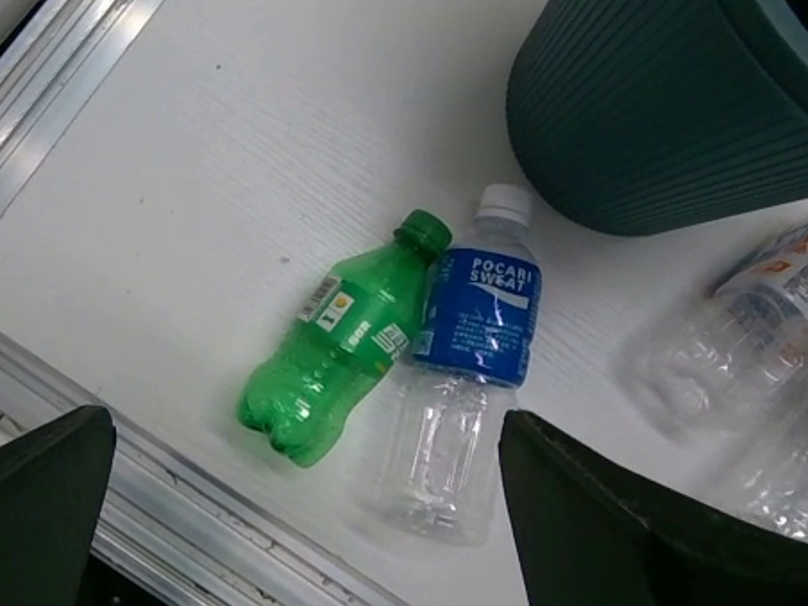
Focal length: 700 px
**Lateral offset direction of the blue label near (478,328) relative to the TCP: left or right?**
right

**The green bottle: left or right of the hand?**
right

**depth of the green bottle
(Unit: centimeters)**
37.8 cm

**What is the depth gap between the gripper fingertips and the blue label near (478,328), along the approach direction only? (Unit: centimeters)**
17.1 cm

**Hey, is the white cap near (503,202) within 51 cm of your fingertips right now? Answer yes or no.**
yes

